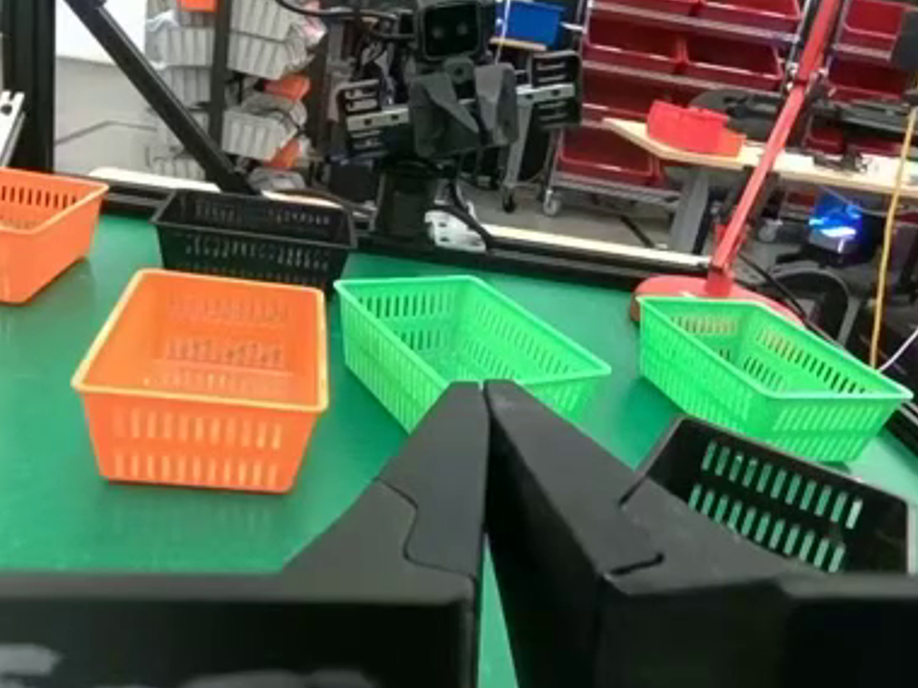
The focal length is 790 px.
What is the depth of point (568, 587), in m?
0.067
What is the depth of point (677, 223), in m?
2.578
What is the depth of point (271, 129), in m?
2.664
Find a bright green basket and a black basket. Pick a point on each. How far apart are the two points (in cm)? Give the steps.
Bright green basket: at (733, 380), depth ≈ 45.2 cm
Black basket: at (230, 235), depth ≈ 56.1 cm
Gap across the image ≈ 32.5 cm
Depth gap = 56.1 − 45.2 = 10.9 cm
Straight-line distance = √(gap across the image² + depth gap²) = √(32.5² + 10.9²) = 34.3 cm
